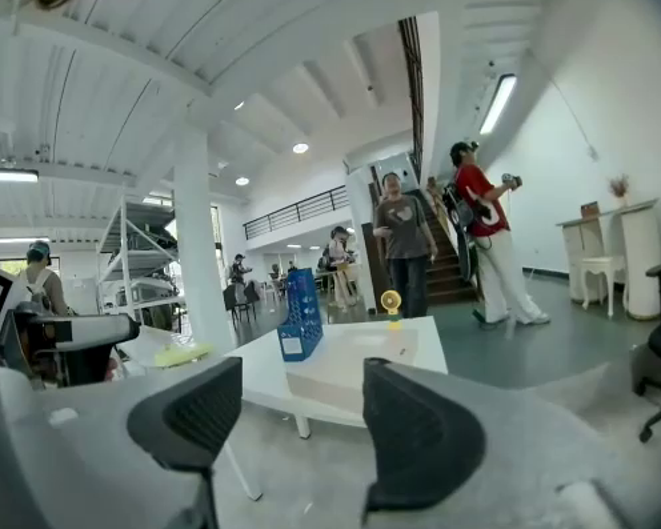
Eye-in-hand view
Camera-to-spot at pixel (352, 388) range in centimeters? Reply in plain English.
35cm, roughly.
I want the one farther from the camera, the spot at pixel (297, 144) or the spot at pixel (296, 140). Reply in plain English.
The spot at pixel (296, 140) is deeper.
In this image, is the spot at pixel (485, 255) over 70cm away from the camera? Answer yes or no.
Yes
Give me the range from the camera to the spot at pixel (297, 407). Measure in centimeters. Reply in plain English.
About 40cm.
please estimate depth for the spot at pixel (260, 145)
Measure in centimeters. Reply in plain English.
Roughly 669cm from the viewpoint.
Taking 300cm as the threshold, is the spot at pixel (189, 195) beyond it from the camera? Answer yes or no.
No
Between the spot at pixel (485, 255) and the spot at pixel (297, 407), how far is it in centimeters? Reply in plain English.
Somewhere around 193cm.
